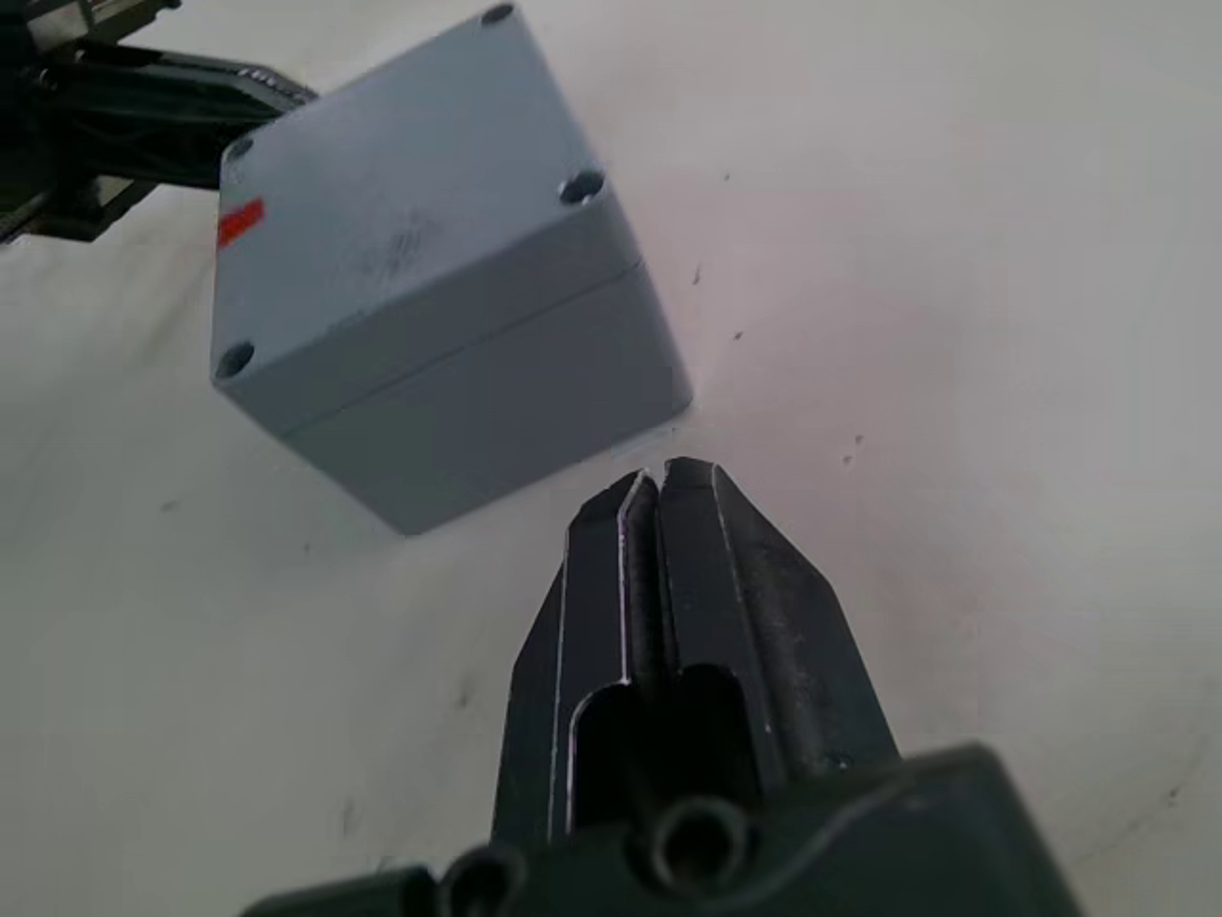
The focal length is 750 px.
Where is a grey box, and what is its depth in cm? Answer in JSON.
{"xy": [440, 319], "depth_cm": 11.6}
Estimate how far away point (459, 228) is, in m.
0.115
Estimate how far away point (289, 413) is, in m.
0.121
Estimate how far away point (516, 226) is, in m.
0.111
